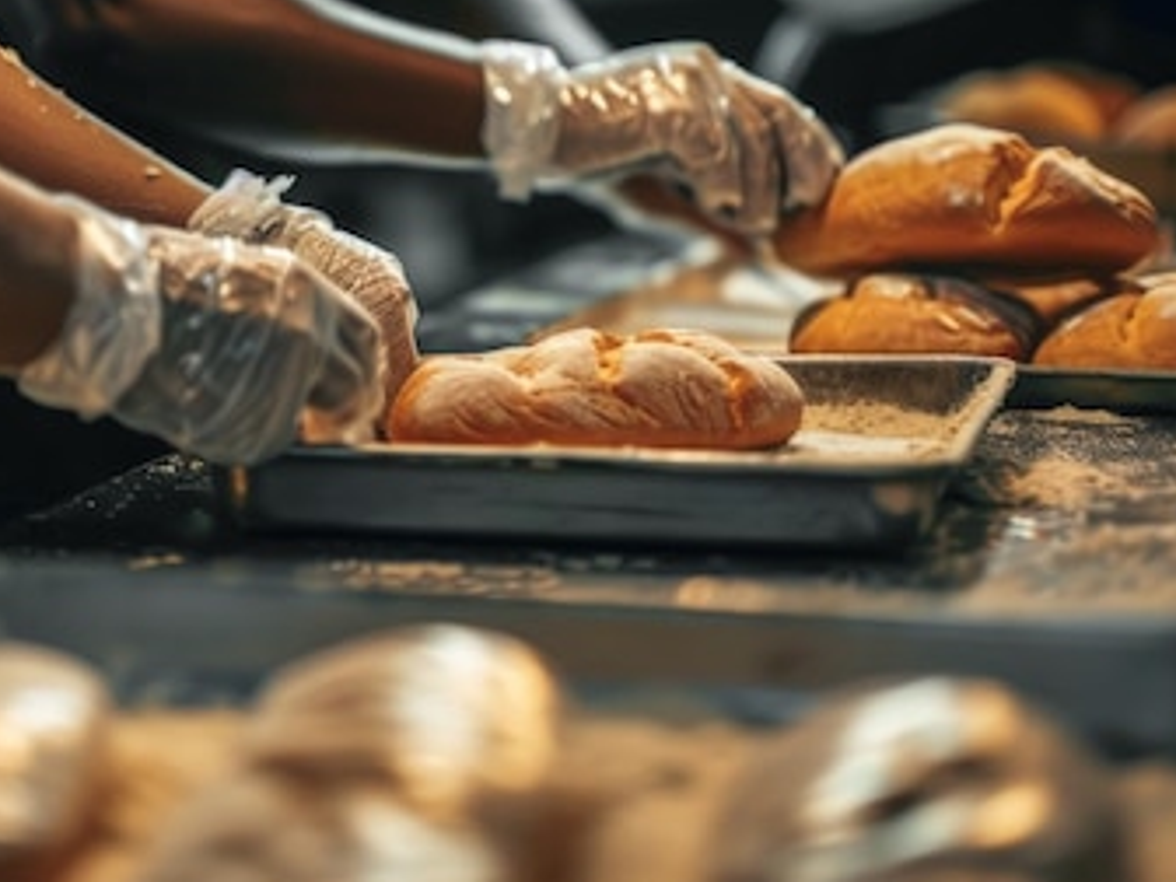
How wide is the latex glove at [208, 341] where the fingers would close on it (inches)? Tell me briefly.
Edge to edge, the latex glove at [208, 341] spans 3.8 inches.
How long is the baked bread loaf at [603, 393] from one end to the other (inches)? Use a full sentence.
The length of the baked bread loaf at [603, 393] is about 7.4 inches.
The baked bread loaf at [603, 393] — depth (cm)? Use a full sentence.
In camera coordinates, the baked bread loaf at [603, 393] has a depth of 192.5 centimetres.
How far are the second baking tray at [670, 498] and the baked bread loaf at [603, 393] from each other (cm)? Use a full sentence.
Taking depth into account, the second baking tray at [670, 498] and the baked bread loaf at [603, 393] are 11.3 centimetres apart.
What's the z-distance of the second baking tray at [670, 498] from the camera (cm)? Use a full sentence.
Along the camera's viewing axis, the second baking tray at [670, 498] is 182.2 centimetres out.
